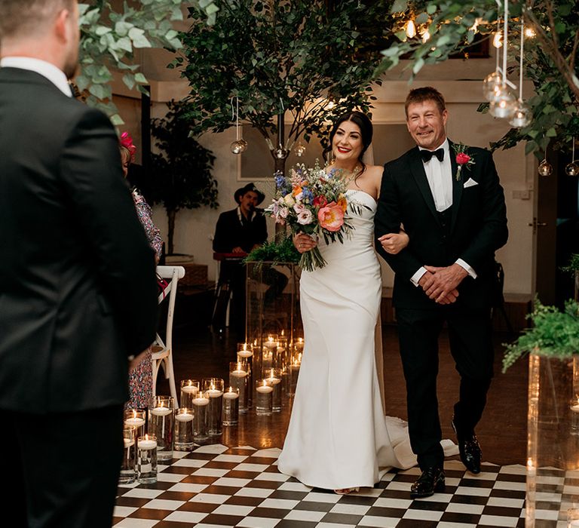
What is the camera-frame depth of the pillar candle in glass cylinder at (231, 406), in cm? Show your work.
Edges: (230, 386), (230, 426)
Real span across the view ≈ 27.5 cm
Apparent span = 426 − 386 = 40 px
Focal length ≈ 950 px
Distance from the camera = focal length × real span / apparent span = 950 × 27.5 / 40 = 653.1 cm
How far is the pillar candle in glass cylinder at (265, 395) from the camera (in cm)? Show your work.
Edges: (264, 379), (263, 415)
Real span across the view ≈ 26.6 cm
Apparent span = √((264 − 263)² + (415 − 379)²) = 36 px
Distance from the camera = focal length × real span / apparent span = 950 × 26.6 / 36 = 701.9 cm
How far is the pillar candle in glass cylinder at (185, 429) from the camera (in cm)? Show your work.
Edges: (184, 408), (184, 450)
Real span across the view ≈ 26.6 cm
Apparent span = 450 − 408 = 42 px
Distance from the camera = focal length × real span / apparent span = 950 × 26.6 / 42 = 601.7 cm
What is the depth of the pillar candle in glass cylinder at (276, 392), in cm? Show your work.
Edges: (271, 368), (280, 411)
Real span across the view ≈ 32.8 cm
Apparent span = √((280 − 271)² + (411 − 368)²) = 44 px
Distance from the camera = focal length × real span / apparent span = 950 × 32.8 / 44 = 708.2 cm
